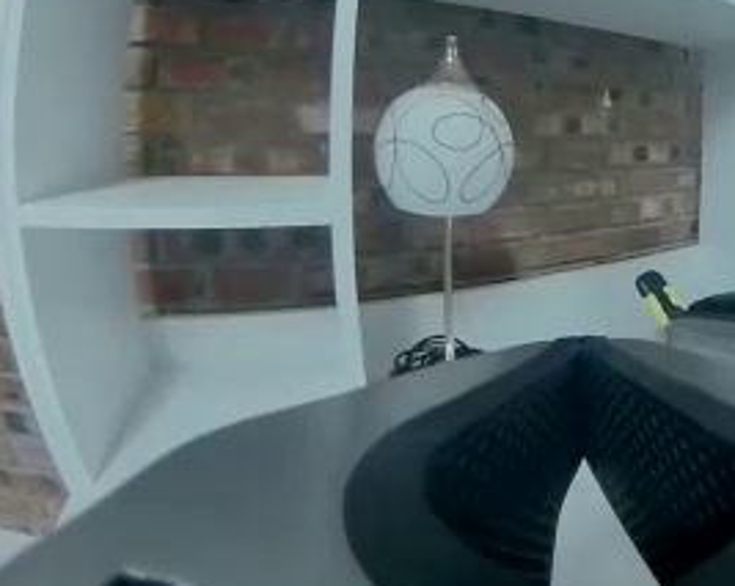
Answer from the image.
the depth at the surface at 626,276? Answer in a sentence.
From the lens, the surface at 626,276 is about 26.0 inches away.
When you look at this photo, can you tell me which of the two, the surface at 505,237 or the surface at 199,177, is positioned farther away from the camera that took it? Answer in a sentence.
Depth comparison of the surface at 505,237 and the surface at 199,177: the farther is the surface at 505,237.
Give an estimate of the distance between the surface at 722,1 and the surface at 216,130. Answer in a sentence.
The distance of the surface at 722,1 from the surface at 216,130 is about 28.3 inches.
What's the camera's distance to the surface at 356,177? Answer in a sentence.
Relative to the camera, the surface at 356,177 sits at a depth of 25.0 inches.
